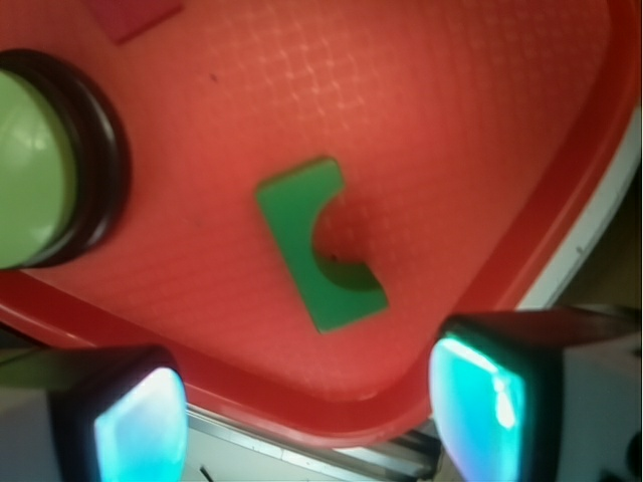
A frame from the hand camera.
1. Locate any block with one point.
(307,250)
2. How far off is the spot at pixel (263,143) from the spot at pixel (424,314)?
4.5 in
